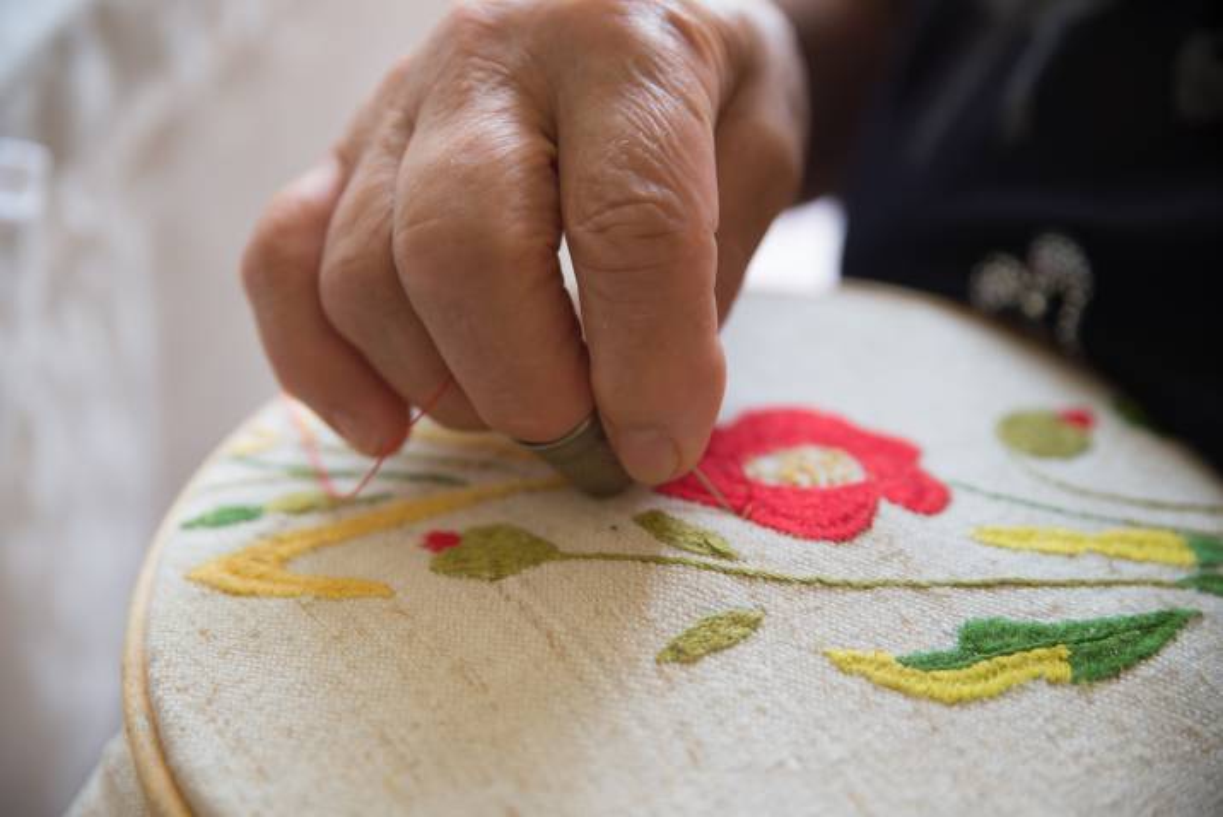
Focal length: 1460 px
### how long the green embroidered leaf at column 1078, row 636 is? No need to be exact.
Somewhere around 4 cm.

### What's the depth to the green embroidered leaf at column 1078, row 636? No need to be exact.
Estimated at 18 cm.

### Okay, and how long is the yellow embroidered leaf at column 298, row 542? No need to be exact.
5 cm.

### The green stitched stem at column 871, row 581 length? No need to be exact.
I'd put the green stitched stem at column 871, row 581 at 8 cm.

